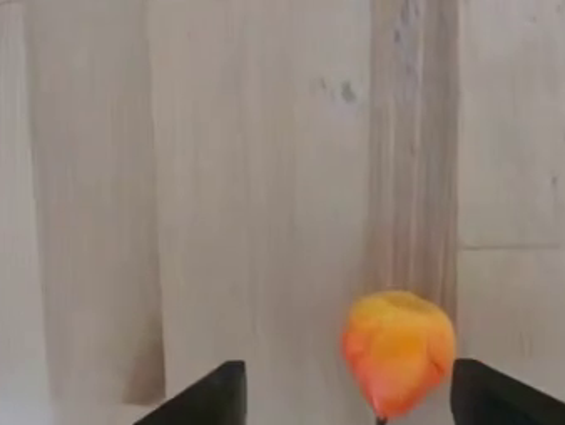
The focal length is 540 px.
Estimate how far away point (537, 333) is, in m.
0.153
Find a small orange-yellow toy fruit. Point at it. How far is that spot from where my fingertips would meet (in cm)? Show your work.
Where the fingertips would meet: pixel (346, 381), depth ~ 10.9 cm
Small orange-yellow toy fruit: pixel (395, 353), depth ~ 14.1 cm
Ahead = object depth - fingertip depth = 14.1 - 10.9 = 3.2 cm
Right of the fingertips ~ 1.6 cm
Down from the fingertips ~ -0.2 cm
Distance = sqrt(ahead**2 + right**2 + down**2) = sqrt(3.2**2 + 1.6**2 + (-0.2)**2) = 3.6 cm
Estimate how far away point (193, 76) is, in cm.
17.1
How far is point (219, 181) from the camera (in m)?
0.173
